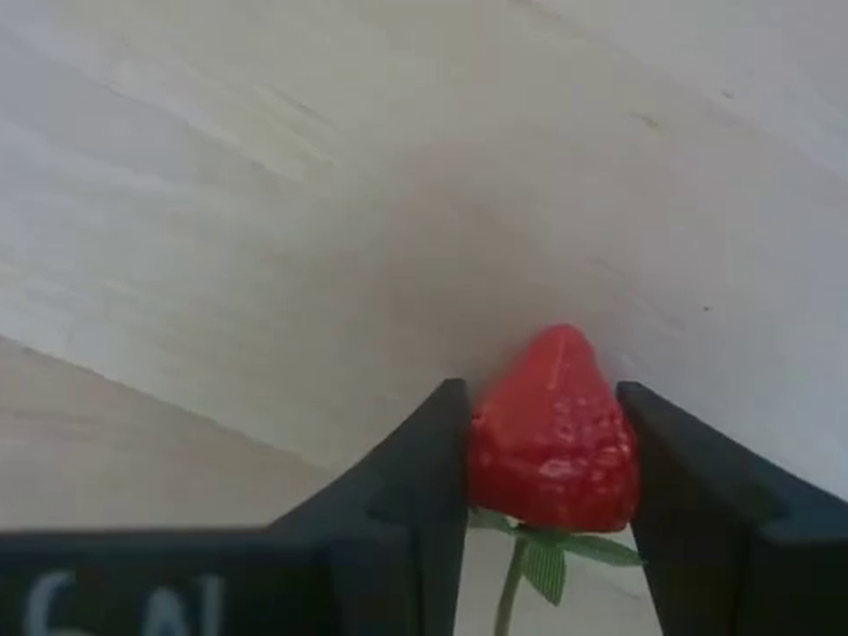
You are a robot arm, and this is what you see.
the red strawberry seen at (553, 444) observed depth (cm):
8.2
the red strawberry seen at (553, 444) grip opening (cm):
2.4
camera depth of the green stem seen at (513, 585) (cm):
11.2
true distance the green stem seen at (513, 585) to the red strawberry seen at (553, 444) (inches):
1.8
